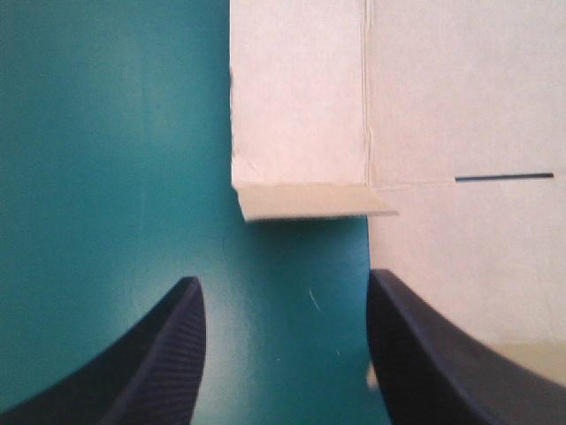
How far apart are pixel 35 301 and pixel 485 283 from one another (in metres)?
0.340

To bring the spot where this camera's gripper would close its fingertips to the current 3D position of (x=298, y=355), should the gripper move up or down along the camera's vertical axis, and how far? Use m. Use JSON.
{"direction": "down", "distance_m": 0.084}

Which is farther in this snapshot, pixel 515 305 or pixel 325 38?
pixel 325 38

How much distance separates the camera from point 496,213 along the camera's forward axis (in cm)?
29.7

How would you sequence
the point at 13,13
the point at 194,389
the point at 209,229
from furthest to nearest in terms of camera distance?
the point at 13,13
the point at 209,229
the point at 194,389

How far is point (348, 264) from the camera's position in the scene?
12.24 inches

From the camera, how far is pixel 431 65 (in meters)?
0.324

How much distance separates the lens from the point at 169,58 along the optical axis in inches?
14.57

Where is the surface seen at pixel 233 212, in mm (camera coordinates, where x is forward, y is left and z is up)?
(335, 35, -17)

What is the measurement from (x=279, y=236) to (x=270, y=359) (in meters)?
0.087

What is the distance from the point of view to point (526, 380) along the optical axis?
67 mm

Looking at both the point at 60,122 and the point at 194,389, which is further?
the point at 60,122

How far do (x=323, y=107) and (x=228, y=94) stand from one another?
78 millimetres

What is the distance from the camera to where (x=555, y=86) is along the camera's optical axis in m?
0.303

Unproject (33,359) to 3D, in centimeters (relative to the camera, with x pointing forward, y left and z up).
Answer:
(34.9, 19.4, -13.3)

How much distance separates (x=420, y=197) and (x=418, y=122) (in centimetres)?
5.5

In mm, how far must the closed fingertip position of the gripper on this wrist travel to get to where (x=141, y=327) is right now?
42

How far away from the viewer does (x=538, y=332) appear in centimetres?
28.0

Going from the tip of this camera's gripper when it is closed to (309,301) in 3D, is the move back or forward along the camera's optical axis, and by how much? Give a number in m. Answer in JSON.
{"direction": "forward", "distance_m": 0.193}

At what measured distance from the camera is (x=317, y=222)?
12.65 inches

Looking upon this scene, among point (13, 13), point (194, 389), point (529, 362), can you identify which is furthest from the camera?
point (13, 13)

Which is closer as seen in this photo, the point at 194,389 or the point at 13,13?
the point at 194,389

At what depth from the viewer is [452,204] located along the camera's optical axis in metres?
0.303

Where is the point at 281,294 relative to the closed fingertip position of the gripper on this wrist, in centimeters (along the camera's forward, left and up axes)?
(19.7, 0.0, -4.4)

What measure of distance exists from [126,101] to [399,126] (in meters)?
0.224

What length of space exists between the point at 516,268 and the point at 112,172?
12.17 inches

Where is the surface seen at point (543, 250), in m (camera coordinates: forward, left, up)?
(0.287, -0.171, -0.039)
